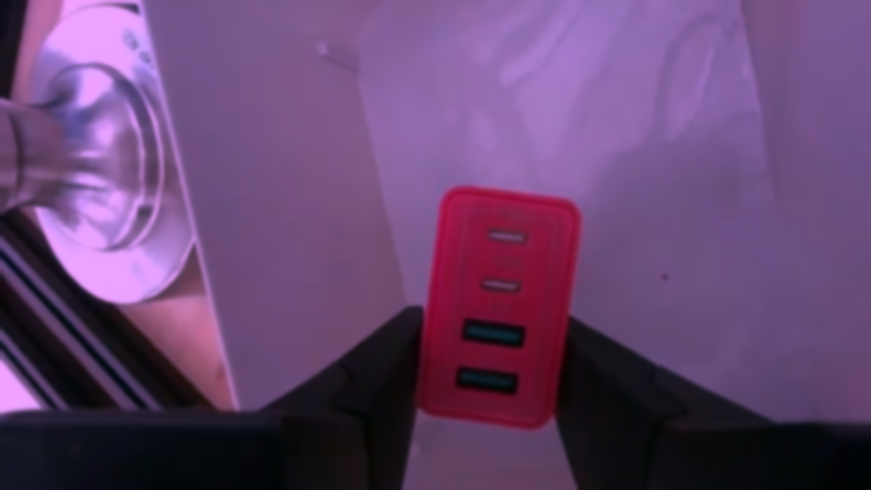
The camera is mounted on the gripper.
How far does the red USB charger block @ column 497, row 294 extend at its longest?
Around 4.6 cm, longest side.

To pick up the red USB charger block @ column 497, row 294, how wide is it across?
2.7 cm or so.

